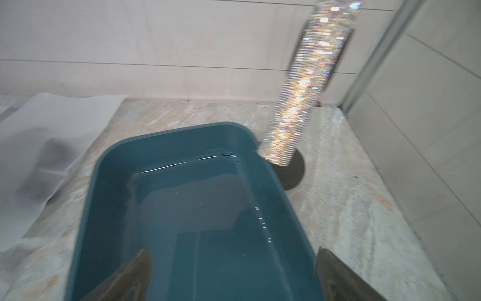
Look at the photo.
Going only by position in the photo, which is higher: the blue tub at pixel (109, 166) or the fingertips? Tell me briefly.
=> In the photo, the blue tub at pixel (109, 166) appears higher than the fingertips.
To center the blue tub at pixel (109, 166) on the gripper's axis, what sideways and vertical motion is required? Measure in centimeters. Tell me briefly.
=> You'd move 19.4 cm left and 3.8 cm down.
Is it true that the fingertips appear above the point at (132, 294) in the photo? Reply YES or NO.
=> YES.
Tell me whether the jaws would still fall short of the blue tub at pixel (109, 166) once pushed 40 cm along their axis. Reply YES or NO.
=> NO
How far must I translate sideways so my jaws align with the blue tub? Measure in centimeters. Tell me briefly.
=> 19.4 cm left, approximately.
